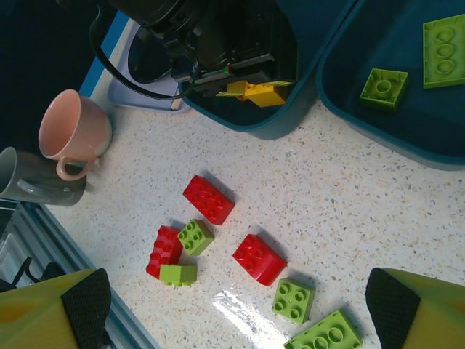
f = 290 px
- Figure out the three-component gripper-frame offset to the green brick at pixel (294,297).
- right: 5.4 cm; down: 14.3 cm; forward: 11.8 cm
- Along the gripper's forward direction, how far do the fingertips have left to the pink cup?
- around 34.2 cm
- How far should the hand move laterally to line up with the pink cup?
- left: 24.1 cm
